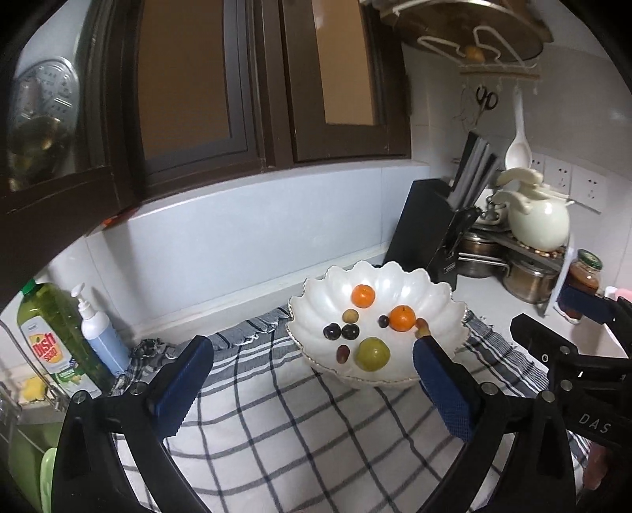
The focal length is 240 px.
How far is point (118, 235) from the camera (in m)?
0.294
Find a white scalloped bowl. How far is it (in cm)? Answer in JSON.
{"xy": [395, 272], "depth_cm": 46.2}
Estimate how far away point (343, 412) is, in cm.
27.6
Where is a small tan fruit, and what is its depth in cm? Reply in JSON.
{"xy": [350, 316], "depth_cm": 41.0}
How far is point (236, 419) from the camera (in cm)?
27.1
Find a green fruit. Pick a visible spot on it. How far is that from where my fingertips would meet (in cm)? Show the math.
Where the fingertips would meet: at (312, 331), depth ≈ 13.1 cm
Green fruit: at (372, 354), depth ≈ 30.5 cm
Forward = object depth − fingertip depth = 30.5 − 13.1 = 17.4 cm
Right of the fingertips ≈ 8.0 cm
Down from the fingertips ≈ 8.1 cm
Straight-line distance = √(forward² + right² + down²) = √(17.4² + 8.0² + 8.1²) = 20.8 cm
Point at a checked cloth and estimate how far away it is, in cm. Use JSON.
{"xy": [300, 434], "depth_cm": 25.2}
